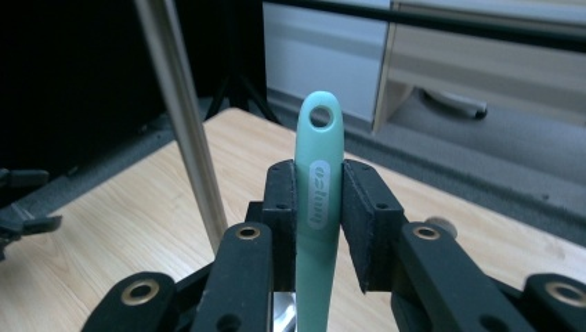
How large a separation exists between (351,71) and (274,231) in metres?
1.571

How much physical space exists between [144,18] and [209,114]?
61.54 inches

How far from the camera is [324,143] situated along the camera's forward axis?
97 mm

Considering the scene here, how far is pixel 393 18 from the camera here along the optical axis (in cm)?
97.8

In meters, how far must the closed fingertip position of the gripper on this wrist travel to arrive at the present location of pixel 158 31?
0.105

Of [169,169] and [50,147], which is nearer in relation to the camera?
[169,169]

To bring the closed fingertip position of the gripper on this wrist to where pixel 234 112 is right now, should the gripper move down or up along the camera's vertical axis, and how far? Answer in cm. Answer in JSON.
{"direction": "up", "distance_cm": 13.9}

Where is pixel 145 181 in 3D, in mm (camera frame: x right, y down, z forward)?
(-281, 31, 573)

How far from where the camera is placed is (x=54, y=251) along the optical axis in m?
0.462

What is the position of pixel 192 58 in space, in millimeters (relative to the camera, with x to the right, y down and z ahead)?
(-580, -623, 1746)

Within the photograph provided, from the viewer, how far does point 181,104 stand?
0.166 meters

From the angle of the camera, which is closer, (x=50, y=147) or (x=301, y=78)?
(x=50, y=147)

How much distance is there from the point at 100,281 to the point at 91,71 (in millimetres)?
1300

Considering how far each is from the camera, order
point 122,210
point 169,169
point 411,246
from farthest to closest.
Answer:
1. point 169,169
2. point 122,210
3. point 411,246

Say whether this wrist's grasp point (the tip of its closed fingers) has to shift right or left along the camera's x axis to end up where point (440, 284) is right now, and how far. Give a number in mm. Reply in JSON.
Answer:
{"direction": "right", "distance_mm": 18}

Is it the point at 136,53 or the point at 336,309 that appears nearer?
the point at 336,309

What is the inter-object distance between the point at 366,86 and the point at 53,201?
160.6 centimetres

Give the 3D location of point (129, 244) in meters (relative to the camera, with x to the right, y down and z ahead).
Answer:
(-0.255, 0.123, 0.467)

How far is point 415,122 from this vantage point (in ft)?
5.724

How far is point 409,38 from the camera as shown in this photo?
4.288ft

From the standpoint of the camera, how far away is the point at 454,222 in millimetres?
479

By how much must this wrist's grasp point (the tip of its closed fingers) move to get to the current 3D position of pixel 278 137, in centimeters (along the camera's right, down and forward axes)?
(-3.9, -6.8, 55.4)

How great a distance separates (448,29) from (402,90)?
91.8 centimetres

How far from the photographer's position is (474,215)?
0.487 m

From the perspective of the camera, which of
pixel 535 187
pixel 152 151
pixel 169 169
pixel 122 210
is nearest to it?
pixel 122 210

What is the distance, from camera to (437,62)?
129.6 centimetres

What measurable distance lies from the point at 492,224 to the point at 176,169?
569 millimetres
